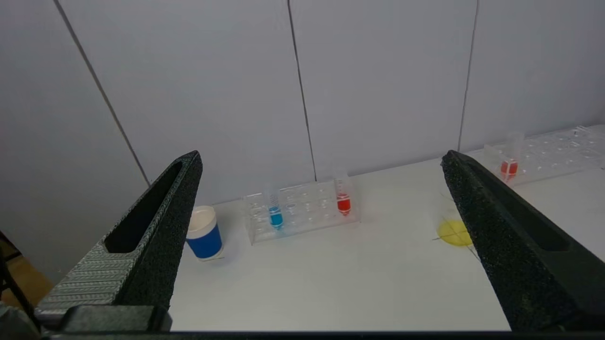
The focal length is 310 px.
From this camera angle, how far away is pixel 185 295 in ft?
1.819

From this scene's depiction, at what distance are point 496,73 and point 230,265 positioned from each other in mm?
729

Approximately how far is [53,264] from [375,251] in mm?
957

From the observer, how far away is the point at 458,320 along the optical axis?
43.9 cm

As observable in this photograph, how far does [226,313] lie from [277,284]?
98 millimetres

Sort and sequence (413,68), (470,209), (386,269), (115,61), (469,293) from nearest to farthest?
(470,209), (469,293), (386,269), (115,61), (413,68)

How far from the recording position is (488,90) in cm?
72.6

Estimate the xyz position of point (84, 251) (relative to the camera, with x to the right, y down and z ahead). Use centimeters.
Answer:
(-63.8, 25.0, 89.7)

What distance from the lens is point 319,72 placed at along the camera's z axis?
66.0cm

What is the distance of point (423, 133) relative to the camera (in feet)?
2.546

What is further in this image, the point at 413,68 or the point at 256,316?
the point at 413,68

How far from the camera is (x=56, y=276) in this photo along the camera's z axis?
94.3cm

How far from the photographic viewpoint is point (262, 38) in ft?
2.004

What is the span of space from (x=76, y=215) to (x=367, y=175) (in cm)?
78.7

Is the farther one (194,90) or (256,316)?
(194,90)

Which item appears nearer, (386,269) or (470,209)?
(470,209)

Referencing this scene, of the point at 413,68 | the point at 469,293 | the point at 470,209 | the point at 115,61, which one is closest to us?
the point at 470,209

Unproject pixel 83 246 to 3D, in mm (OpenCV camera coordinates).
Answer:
(-633, 232, 885)

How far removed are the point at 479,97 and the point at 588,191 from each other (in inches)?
11.43

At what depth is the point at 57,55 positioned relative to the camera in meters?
0.593

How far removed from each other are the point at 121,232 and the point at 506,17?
0.806 meters

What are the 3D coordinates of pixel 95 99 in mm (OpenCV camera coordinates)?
(-436, -146, 646)

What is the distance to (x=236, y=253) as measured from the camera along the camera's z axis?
62.3 cm
